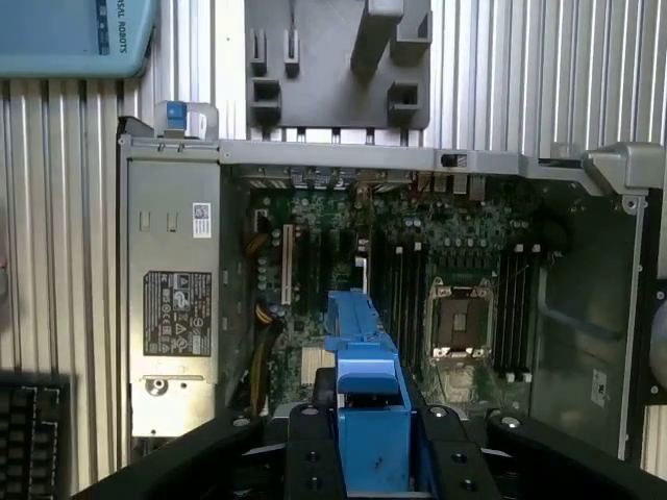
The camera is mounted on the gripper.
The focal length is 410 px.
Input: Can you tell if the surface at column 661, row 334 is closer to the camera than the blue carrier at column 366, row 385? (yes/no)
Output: No.
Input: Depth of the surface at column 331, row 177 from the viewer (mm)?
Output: Roughly 365 mm.
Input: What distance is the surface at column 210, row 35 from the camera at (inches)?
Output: Roughly 17.6 in.
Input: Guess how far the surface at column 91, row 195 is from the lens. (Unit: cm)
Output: Roughly 45.7 cm.
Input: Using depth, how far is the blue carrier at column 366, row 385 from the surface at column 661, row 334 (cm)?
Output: Roughly 53.6 cm.
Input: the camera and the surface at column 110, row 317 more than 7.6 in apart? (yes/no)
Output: Yes.
